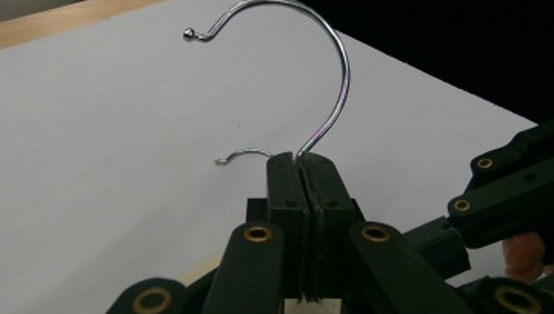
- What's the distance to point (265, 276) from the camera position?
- It's 6.1 cm away.
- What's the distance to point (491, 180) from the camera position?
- It's 13.4 cm away.
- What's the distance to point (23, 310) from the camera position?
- It's 16.2 cm away.
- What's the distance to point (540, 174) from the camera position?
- It's 12.1 cm away.
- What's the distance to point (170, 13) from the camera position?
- It's 38.7 cm away.
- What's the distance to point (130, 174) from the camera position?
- It's 22.7 cm away.
